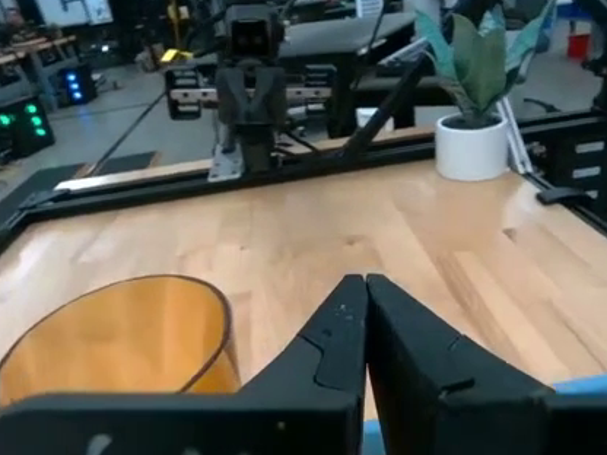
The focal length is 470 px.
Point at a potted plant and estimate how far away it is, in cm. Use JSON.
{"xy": [473, 129], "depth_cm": 66.1}
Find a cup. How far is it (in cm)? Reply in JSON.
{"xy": [116, 341], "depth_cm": 22.3}
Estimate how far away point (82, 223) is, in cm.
71.0
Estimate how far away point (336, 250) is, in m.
0.543
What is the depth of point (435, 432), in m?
0.061
